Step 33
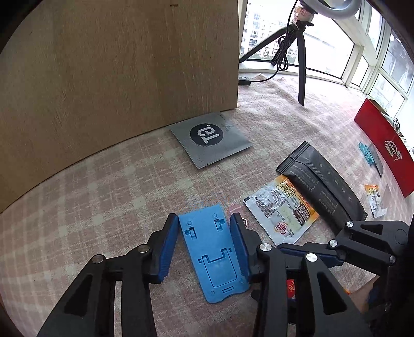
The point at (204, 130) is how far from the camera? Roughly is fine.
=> About 181mm
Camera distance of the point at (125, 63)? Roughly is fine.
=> About 116mm
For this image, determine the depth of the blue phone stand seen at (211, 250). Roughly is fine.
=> About 112mm
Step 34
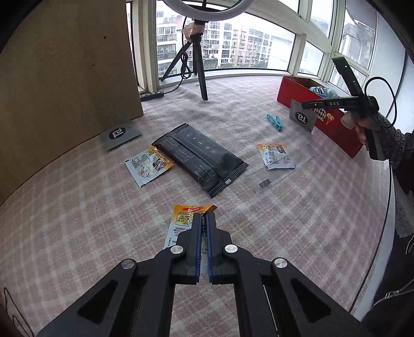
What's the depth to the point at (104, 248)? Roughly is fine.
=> About 150mm
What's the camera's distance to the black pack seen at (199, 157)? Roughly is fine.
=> About 232mm
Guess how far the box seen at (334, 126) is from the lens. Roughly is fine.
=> About 305mm
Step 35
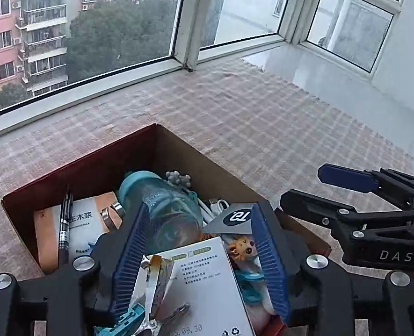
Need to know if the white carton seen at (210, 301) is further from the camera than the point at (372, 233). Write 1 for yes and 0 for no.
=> 1
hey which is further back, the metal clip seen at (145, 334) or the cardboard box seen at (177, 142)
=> The cardboard box
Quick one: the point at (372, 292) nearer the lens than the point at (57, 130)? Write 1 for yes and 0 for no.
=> 1
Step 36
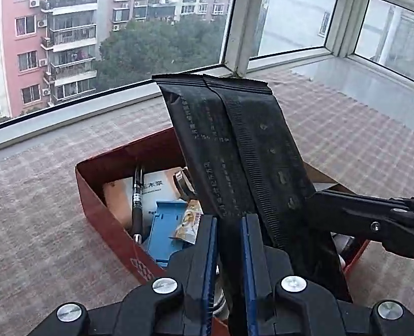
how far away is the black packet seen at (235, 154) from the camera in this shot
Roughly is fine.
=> About 147mm
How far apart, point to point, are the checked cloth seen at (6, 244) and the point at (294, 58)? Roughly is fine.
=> About 1071mm
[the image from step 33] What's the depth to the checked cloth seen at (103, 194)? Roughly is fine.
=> About 136mm
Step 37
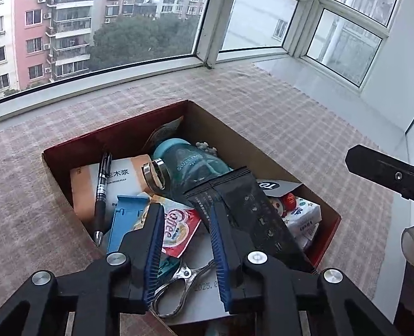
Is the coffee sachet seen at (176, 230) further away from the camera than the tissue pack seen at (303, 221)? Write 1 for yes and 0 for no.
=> 0
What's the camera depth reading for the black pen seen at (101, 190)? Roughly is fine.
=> About 256mm
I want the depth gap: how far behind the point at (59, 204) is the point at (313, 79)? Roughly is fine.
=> About 718mm
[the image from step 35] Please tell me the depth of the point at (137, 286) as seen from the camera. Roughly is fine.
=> About 253mm
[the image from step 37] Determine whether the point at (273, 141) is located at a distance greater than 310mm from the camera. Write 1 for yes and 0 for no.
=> 1
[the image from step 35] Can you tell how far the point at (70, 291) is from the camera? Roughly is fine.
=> About 71mm
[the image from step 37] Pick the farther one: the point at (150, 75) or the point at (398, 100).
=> The point at (398, 100)
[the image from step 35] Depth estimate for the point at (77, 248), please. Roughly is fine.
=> About 277mm
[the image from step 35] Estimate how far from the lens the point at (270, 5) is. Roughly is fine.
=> About 1035mm
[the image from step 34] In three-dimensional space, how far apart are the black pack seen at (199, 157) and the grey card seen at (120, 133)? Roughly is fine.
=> About 171mm
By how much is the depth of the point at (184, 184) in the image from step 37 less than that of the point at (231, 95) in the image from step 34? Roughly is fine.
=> 142mm
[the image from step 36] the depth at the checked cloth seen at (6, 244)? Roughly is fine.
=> About 341mm
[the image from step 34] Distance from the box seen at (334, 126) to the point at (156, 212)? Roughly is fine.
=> About 458mm
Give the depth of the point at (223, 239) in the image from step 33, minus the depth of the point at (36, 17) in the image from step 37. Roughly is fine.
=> -211mm
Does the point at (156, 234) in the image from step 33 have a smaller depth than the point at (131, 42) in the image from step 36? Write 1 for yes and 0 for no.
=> 1
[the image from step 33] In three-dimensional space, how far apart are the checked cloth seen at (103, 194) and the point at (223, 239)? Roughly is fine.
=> About 122mm
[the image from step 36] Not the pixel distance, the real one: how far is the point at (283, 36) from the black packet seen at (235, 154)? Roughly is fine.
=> About 1027mm
